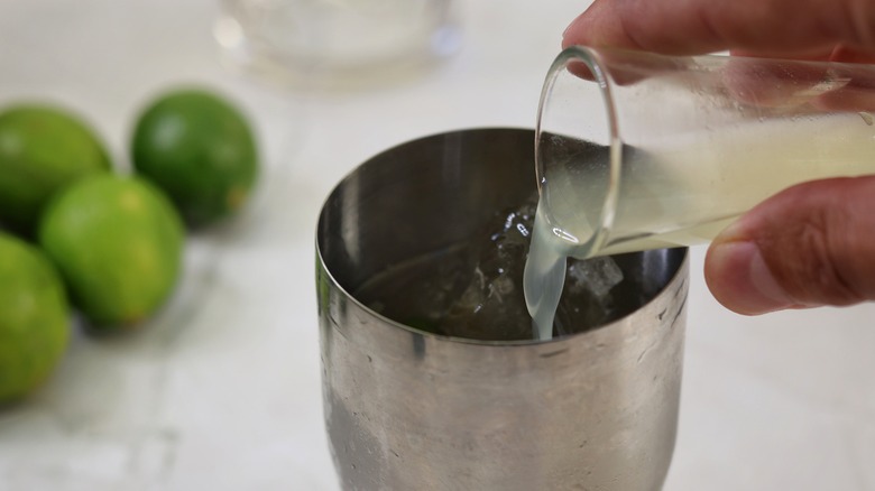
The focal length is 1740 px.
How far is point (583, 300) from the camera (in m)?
0.43
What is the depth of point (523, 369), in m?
0.35
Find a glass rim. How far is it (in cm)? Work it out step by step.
Position in the image: (614, 144)
Opposite edges: (578, 45), (589, 251)
Span in pixels = √((589 − 578)² + (251 − 45)²) = 206 px
Actual span ≈ 4.2 cm
Distance = focal length × actual span / span in pixels = 1740 × 4.2 / 206 = 35.5 cm
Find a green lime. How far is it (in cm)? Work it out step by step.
Position in the image: (114, 247)
Opposite edges: (86, 177), (143, 318)
Span in pixels = √((143 − 86)² + (318 − 177)²) = 152 px
Actual span ≈ 4.9 cm
Distance = focal length × actual span / span in pixels = 1740 × 4.9 / 152 = 56.1 cm
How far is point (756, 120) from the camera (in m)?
0.37
